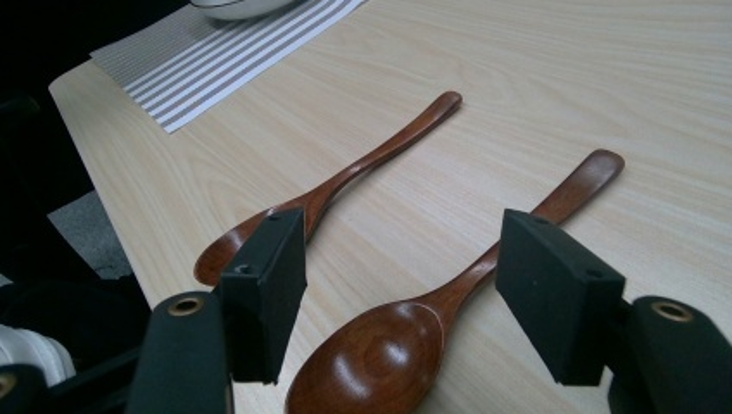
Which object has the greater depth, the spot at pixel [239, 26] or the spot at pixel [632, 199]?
The spot at pixel [239, 26].

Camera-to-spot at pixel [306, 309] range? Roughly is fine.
Around 7 in.

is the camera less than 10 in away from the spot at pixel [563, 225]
Yes.

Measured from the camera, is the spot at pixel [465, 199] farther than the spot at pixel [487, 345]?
Yes.

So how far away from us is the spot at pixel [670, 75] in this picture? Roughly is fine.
Around 8 in.

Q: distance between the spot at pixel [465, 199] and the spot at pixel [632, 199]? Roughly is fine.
Around 3 in.

